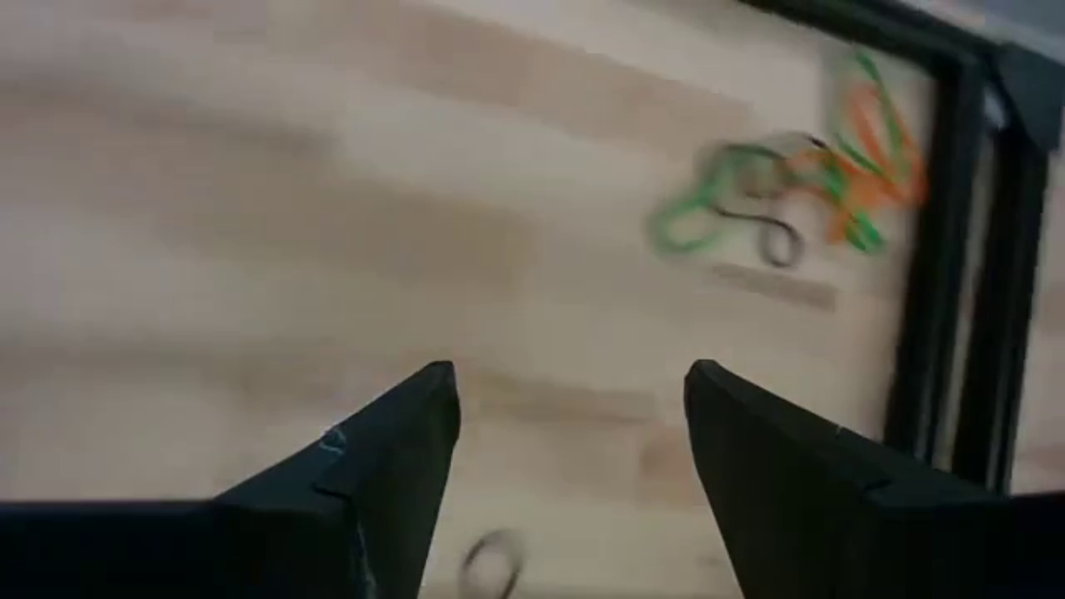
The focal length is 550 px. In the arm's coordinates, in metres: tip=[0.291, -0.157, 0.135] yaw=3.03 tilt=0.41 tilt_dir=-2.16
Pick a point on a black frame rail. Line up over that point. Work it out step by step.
Black frame rail: at (982, 69)
Where the gripper would land: (492, 338)
Gap right in the image ≈ 0.284 m
Gap up in the image ≈ 0.152 m
Image right, in the arm's axes = (cos(yaw), sin(yaw)) = (cos(3.03), sin(3.03)) = (-0.994, 0.111)
Image up, in the arm's axes = (-sin(yaw), cos(yaw)) = (-0.111, -0.994)
Move = gap right * image right + gap up * image up = 0.284 * (-0.994, 0.111) + 0.152 * (-0.111, -0.994) = (-0.299, -0.120) m
Goal = tip + move = (0.291, -0.157) + (-0.299, -0.120) = (-0.008, -0.277) m
Distance to move = sqrt((-0.299)^2 + (-0.120)^2) = 0.322 m
Lined up to begin with (within 0.02 m)? 0.322 >= 0.02, so no
